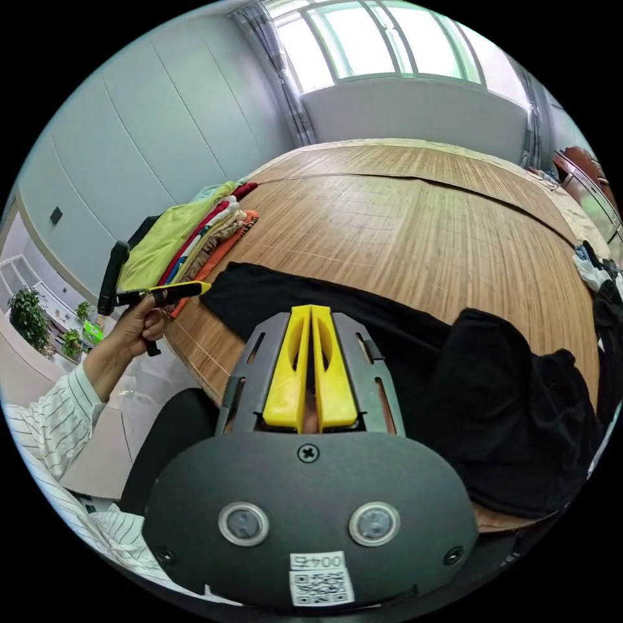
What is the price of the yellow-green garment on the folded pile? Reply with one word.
Unknown
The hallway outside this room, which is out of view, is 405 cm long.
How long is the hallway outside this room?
The hallway is 405 cm long.
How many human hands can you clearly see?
Just one
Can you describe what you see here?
A gripper with yellow fingers is held over a wooden table with black clothing spread on it and a pile of folded colourful clothes to the left, while a person in a striped sleeve holds another tool and a window lets in light at the back.
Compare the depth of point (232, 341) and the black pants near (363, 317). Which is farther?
Point (232, 341)
